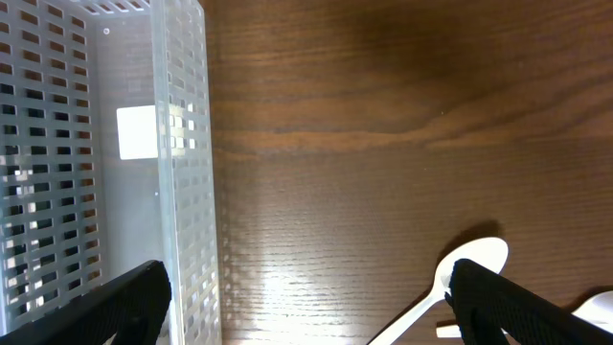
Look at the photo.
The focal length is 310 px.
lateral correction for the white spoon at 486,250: right
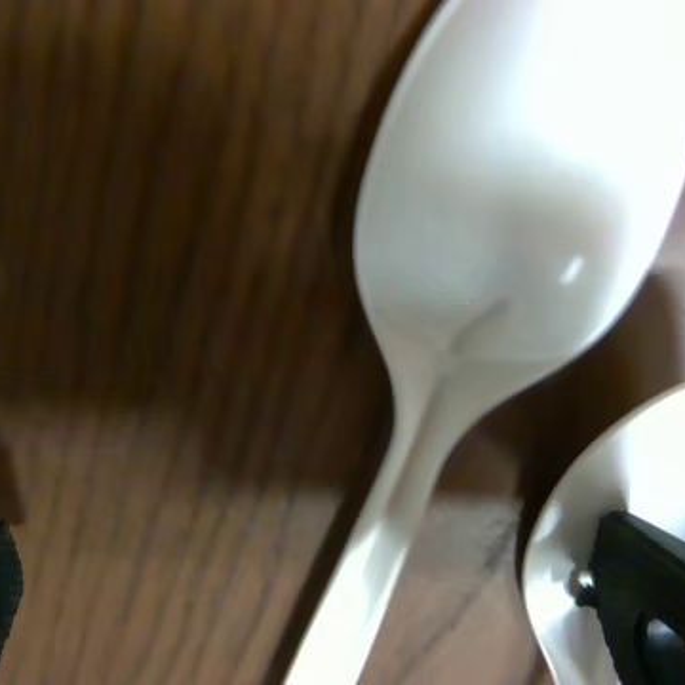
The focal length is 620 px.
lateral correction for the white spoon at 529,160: right
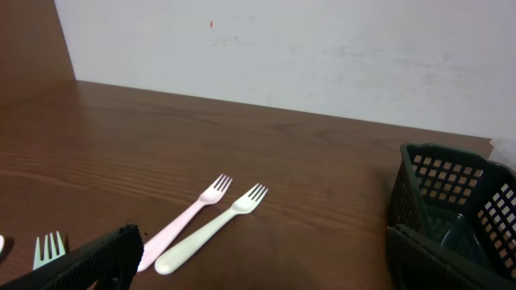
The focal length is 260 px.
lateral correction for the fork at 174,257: left
